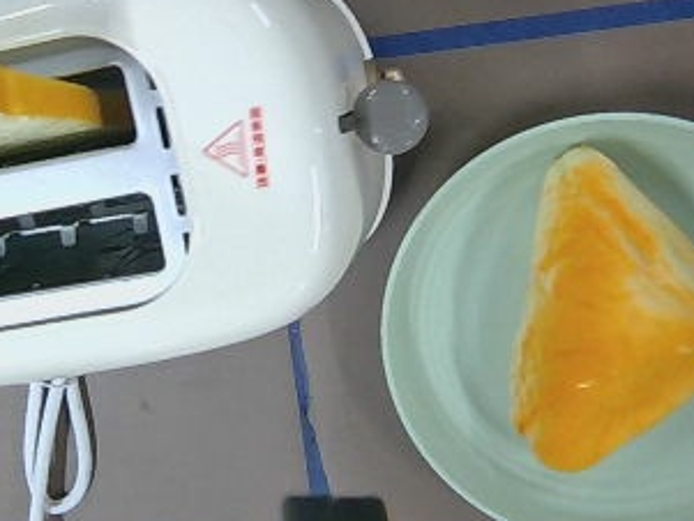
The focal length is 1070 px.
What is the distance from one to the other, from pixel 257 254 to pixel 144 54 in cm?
7.1

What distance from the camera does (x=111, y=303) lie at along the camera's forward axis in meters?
0.345

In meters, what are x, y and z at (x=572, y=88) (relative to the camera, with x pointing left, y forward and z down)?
(-0.098, 0.475, -0.075)

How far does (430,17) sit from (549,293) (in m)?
0.131

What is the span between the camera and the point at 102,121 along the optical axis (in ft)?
1.131

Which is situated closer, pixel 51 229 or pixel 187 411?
pixel 51 229

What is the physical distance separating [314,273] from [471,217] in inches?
6.44

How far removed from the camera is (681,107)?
47.3 cm

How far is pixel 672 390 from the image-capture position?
465mm

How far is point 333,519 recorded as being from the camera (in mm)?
151

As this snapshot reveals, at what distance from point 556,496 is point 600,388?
77 mm

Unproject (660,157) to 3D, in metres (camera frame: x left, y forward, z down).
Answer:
(-0.133, 0.470, -0.044)

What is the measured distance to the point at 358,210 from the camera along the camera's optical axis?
350 mm

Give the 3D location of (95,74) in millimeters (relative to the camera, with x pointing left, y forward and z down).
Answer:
(80, 335, -59)

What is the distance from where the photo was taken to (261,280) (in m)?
0.337

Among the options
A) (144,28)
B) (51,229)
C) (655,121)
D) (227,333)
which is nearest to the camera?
(144,28)

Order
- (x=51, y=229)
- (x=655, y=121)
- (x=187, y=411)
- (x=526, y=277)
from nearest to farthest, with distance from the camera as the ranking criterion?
(x=51, y=229) → (x=655, y=121) → (x=526, y=277) → (x=187, y=411)

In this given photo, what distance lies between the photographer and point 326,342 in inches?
20.31

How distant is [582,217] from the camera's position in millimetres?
450

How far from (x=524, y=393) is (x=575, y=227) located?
7.7cm

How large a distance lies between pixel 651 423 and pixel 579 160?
11.9 centimetres

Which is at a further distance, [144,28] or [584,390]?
[584,390]
